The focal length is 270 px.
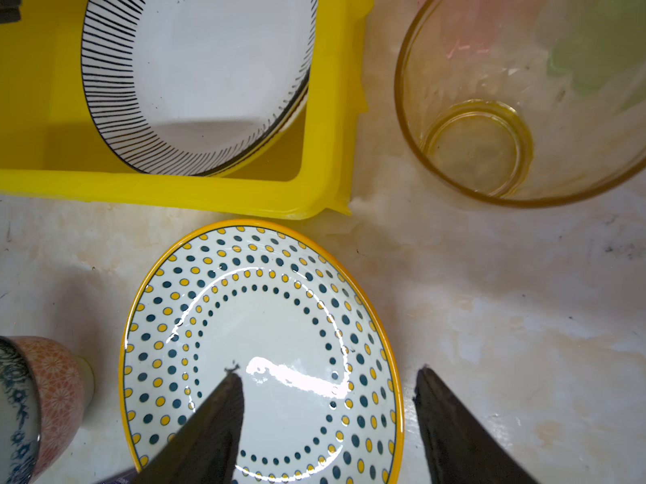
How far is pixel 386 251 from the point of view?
0.18m

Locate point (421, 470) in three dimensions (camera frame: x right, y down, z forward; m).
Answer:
(0.063, 0.135, 0.177)

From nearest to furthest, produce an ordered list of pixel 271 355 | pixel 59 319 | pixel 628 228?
1. pixel 628 228
2. pixel 271 355
3. pixel 59 319

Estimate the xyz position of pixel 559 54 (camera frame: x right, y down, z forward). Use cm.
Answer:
(10.1, -7.4, 11.0)

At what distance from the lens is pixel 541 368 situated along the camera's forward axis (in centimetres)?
15.7

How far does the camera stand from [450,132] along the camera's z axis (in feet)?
0.56

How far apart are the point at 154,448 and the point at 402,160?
26.5cm

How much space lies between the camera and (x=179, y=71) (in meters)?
0.22

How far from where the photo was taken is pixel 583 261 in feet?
0.49

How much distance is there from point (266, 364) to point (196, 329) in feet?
0.21

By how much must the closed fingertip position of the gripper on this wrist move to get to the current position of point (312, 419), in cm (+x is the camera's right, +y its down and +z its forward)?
(-0.8, 7.2, 10.3)

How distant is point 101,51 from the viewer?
0.699 feet

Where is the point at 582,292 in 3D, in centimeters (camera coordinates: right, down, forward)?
(14.6, 2.6, 15.1)

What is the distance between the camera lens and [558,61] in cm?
11.3

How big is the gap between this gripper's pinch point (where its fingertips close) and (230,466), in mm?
35

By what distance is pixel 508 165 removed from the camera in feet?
0.52

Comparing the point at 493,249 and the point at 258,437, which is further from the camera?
the point at 258,437

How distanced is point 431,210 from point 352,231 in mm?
54

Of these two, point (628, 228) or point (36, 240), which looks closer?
point (628, 228)

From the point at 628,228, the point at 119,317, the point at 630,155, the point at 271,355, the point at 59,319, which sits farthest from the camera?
the point at 59,319

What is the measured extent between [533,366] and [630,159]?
126 mm

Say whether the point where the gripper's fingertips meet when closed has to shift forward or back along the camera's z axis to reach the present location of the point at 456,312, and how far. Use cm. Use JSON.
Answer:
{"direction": "forward", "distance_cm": 7.5}

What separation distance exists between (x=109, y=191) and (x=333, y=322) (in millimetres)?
146

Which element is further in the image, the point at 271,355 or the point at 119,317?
the point at 119,317

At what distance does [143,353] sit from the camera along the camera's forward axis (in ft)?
0.71

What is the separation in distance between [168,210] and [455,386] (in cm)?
25.7

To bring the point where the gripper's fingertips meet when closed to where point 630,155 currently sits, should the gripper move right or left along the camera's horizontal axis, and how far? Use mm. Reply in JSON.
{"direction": "right", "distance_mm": 91}
